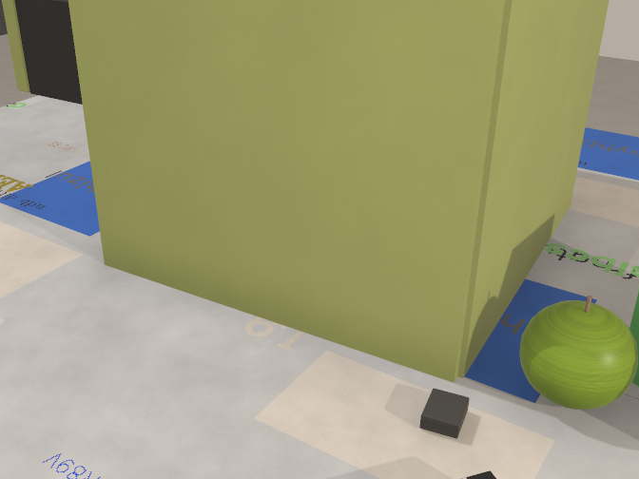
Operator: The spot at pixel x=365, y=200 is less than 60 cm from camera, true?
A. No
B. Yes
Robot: B.
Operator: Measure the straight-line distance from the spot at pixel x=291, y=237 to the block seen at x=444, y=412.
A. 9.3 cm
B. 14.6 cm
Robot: B.
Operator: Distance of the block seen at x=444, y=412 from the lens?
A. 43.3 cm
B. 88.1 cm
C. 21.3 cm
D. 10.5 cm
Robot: A.
